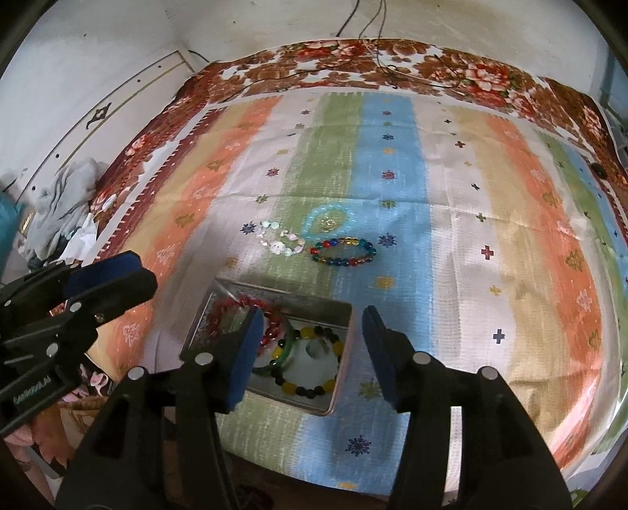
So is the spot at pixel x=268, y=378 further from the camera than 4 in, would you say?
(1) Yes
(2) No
1
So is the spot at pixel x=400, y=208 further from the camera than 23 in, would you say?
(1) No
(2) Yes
1
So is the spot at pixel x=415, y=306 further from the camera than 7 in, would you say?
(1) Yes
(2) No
1
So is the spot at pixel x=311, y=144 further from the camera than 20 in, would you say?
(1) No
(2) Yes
1
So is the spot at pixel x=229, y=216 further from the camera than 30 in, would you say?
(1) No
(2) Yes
1
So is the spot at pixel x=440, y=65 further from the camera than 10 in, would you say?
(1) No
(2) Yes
2
